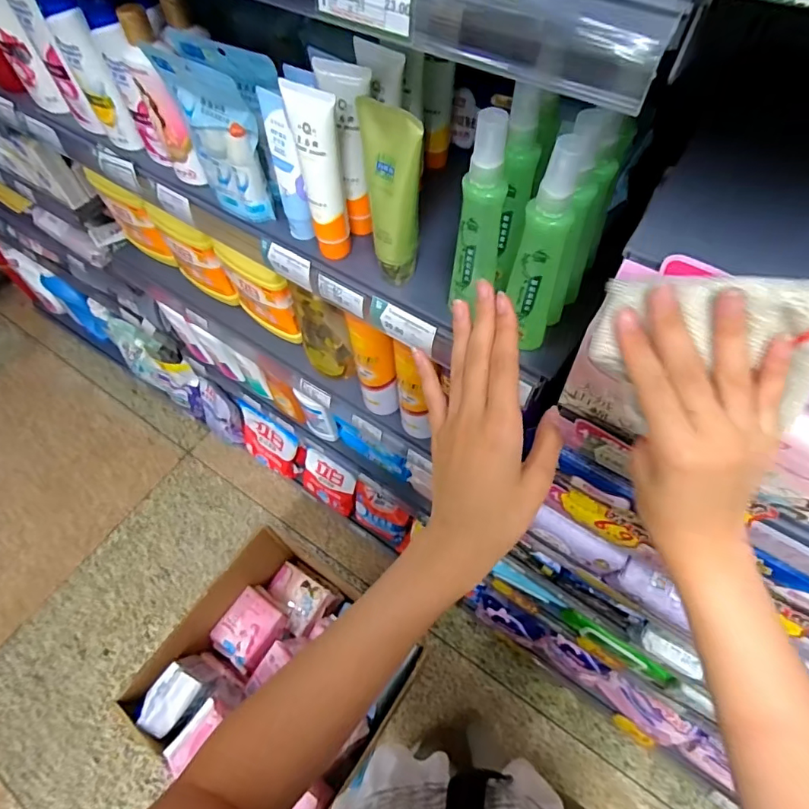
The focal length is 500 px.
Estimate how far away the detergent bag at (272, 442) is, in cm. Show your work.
Endpoints: (237, 399), (294, 478)
Actual size ≈ 26.9 cm
Size in the image = √((294 - 237)² + (478 - 399)²) = 97 px
Distance from the camera = focal length · actual size / size in the image = 500 · 26.9 / 97 = 138.7 cm
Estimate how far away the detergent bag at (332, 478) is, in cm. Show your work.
Endpoints: (307, 448), (349, 517)
Actual size ≈ 21.6 cm
Size in the image = √((349 - 307)² + (517 - 448)²) = 81 px
Distance from the camera = focal length · actual size / size in the image = 500 · 21.6 / 81 = 133.3 cm
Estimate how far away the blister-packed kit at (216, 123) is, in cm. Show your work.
Endpoints: (166, 45), (254, 223)
Actual size ≈ 19.5 cm
Size in the image = √((254 - 166)² + (223 - 45)²) = 199 px
Distance from the camera = focal length · actual size / size in the image = 500 · 19.5 / 199 = 49.0 cm
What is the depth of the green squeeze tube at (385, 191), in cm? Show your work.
Endpoints: (375, 99), (399, 284)
Actual size ≈ 15.7 cm
Size in the image = √((399 - 375)² + (284 - 99)²) = 187 px
Distance from the camera = focal length · actual size / size in the image = 500 · 15.7 / 187 = 42.0 cm
